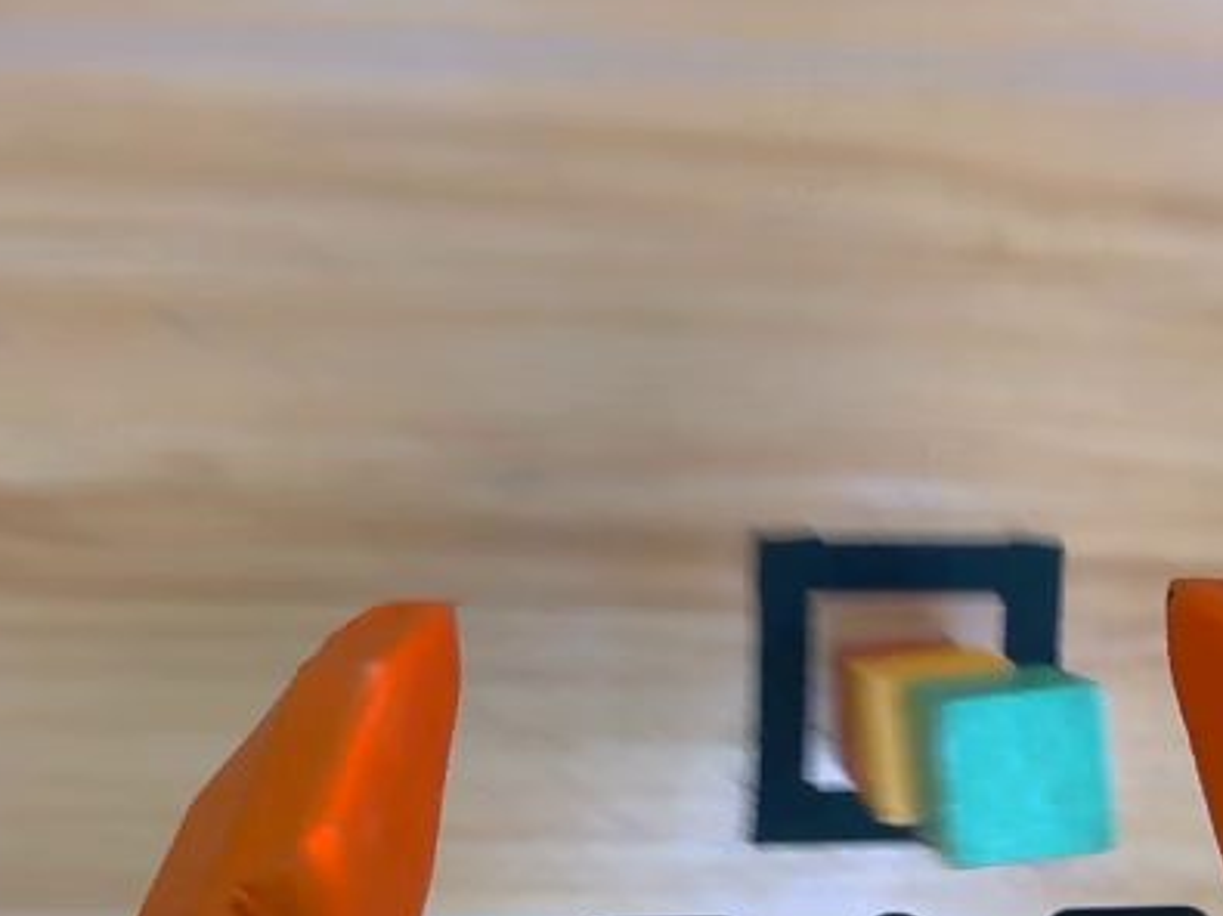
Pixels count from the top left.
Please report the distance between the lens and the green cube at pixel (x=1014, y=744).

30.0 centimeters

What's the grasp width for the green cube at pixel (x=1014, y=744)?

4.6 centimeters

